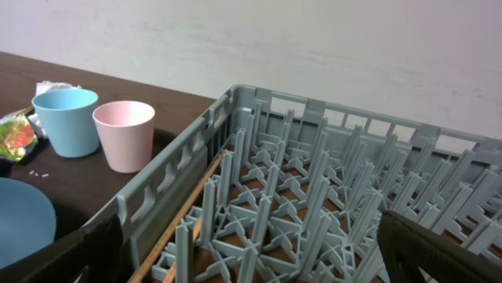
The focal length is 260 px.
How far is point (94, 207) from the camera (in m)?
0.300
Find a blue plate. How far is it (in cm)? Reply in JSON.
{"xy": [27, 209], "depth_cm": 24.8}
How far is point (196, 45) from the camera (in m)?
0.599
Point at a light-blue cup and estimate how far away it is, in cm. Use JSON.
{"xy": [74, 120], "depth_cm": 33.5}
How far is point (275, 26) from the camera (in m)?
0.540
